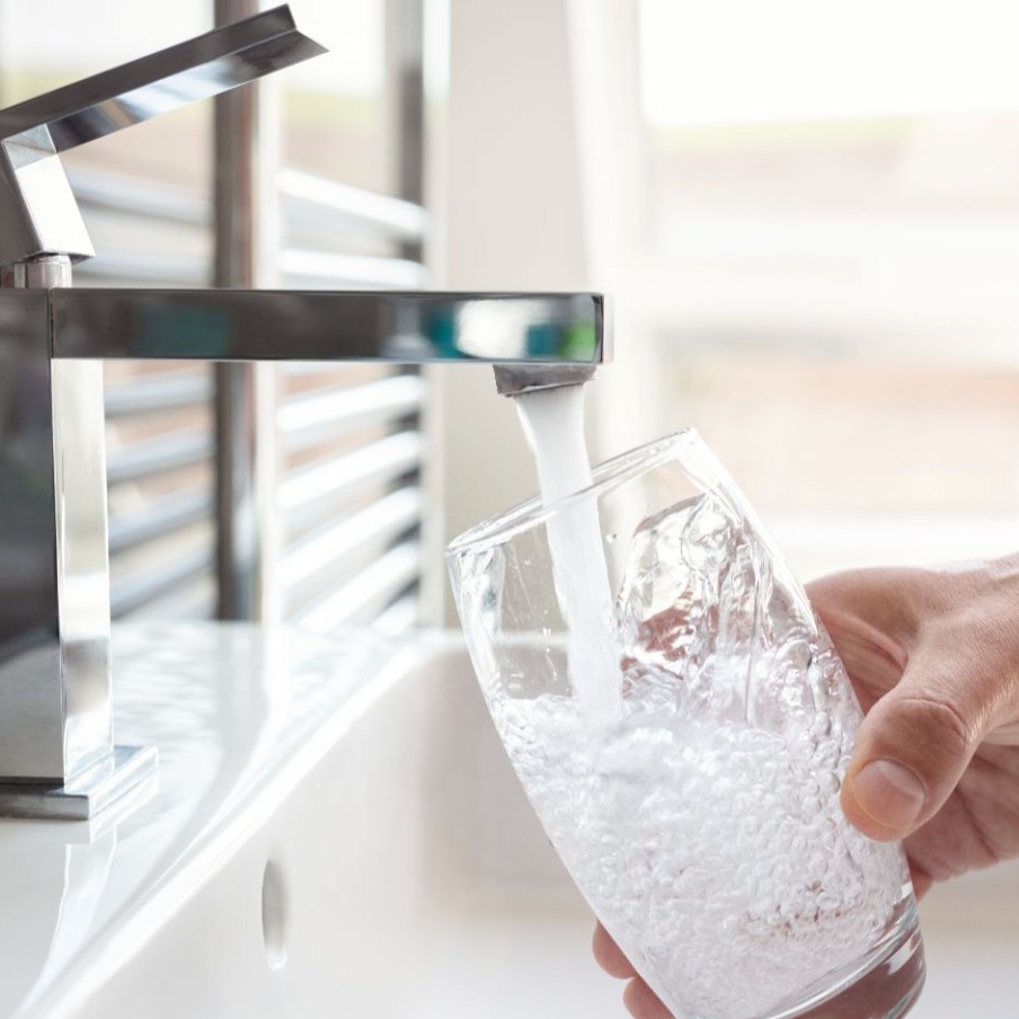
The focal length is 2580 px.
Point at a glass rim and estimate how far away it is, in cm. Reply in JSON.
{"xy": [592, 490], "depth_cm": 49.6}
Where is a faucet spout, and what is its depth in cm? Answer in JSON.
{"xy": [331, 328], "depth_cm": 52.1}
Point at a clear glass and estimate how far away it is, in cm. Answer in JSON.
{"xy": [700, 761], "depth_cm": 49.6}
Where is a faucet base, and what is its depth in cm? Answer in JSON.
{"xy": [11, 794], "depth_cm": 55.3}
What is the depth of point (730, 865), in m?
0.498
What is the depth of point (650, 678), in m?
0.502
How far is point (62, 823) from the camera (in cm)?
55.1
